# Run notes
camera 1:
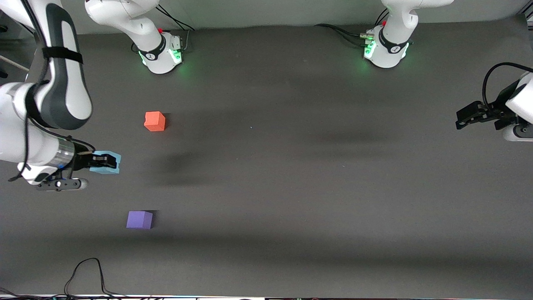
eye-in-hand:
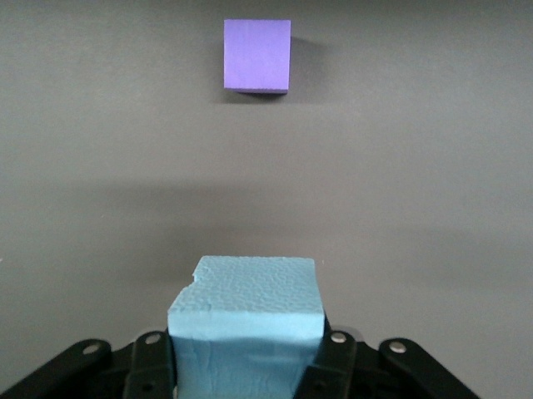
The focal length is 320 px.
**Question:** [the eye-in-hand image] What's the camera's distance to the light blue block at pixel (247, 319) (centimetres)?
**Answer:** 11.7 centimeters

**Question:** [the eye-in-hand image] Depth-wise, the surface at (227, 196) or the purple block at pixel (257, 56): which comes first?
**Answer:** The purple block at pixel (257, 56)

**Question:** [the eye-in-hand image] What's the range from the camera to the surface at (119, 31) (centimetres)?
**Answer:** 34.9 centimeters

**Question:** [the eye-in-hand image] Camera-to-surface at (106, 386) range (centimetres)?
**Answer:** 10.3 centimeters

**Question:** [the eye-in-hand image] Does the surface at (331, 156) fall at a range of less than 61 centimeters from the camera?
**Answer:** Yes

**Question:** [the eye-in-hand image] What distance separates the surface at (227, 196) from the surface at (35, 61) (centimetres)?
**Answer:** 26.5 centimeters

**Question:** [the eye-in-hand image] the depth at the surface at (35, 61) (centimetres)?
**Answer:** 36.1 centimeters

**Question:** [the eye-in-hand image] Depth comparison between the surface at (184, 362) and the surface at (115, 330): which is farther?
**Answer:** The surface at (115, 330)

